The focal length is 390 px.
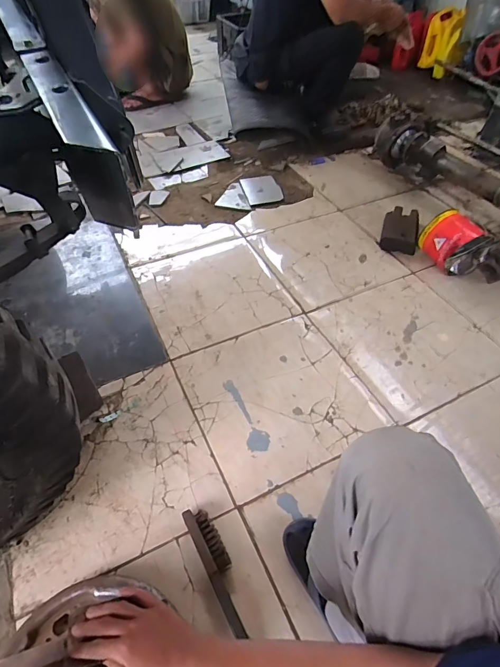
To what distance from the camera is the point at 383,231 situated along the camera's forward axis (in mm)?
1374

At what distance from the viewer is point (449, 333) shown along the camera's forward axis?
1076 millimetres

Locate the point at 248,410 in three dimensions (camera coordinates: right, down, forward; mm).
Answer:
(-3, 182, 916)

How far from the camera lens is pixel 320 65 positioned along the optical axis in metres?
1.651

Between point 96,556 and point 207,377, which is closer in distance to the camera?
point 96,556

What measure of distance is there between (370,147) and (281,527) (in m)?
1.564

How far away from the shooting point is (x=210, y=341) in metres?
1.058

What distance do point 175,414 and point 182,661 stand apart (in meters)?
0.520

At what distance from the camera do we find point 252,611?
0.655 metres

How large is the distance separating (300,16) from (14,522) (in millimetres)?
1745

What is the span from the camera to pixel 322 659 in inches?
14.42

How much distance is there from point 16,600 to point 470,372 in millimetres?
1066

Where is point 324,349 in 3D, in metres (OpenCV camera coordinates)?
(0.202, 0.042, 1.051)

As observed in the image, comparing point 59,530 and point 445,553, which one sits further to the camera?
point 59,530

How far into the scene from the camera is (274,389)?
95.9cm

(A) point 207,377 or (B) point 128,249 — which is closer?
(A) point 207,377

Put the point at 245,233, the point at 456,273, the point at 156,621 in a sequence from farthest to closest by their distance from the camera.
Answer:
the point at 245,233 → the point at 456,273 → the point at 156,621

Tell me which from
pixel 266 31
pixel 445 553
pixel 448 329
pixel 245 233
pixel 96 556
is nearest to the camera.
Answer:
pixel 445 553

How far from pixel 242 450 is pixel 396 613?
52.7 centimetres

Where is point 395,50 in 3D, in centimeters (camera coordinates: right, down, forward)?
(83.0, -162.0, 223.1)

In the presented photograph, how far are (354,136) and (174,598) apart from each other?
180.0 cm

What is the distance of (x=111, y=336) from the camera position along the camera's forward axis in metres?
1.071

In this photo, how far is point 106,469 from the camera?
2.718ft
